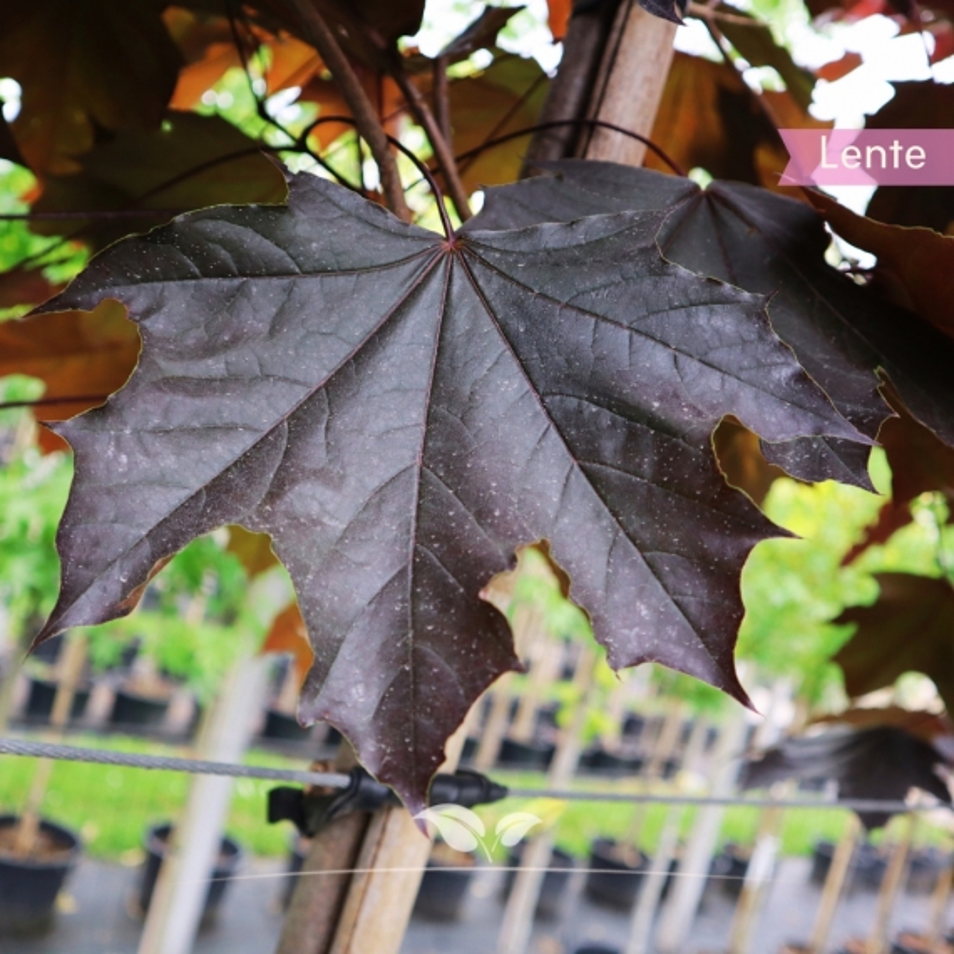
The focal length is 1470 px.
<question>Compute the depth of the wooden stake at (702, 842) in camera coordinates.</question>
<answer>5.10 m</answer>
